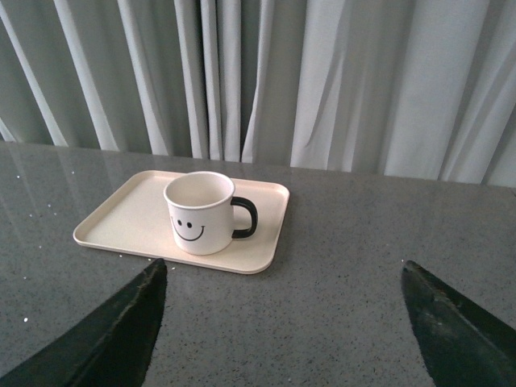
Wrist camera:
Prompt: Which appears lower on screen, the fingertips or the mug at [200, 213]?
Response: the fingertips

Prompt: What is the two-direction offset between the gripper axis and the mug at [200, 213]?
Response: left by 7.9 centimetres, then down by 14.3 centimetres

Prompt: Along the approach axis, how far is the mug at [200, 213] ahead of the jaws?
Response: roughly 25.3 centimetres

